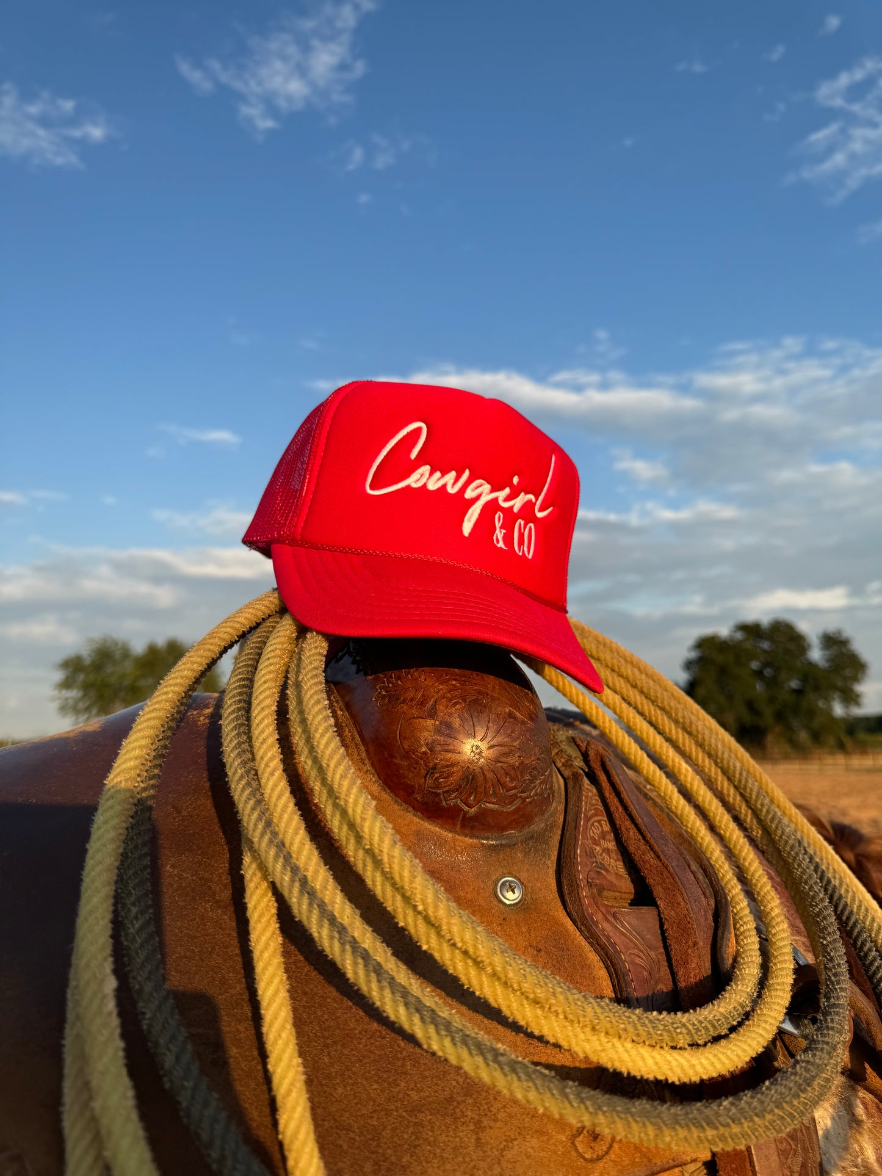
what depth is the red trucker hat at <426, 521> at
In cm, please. 58.5 cm from the camera.
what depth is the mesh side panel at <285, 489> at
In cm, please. 61.7 cm from the camera.
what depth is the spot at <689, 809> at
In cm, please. 68.7 cm from the camera.
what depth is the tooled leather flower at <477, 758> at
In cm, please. 56.2 cm from the camera.
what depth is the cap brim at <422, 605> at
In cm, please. 55.3 cm from the camera.
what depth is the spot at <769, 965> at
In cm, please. 59.5 cm from the camera.
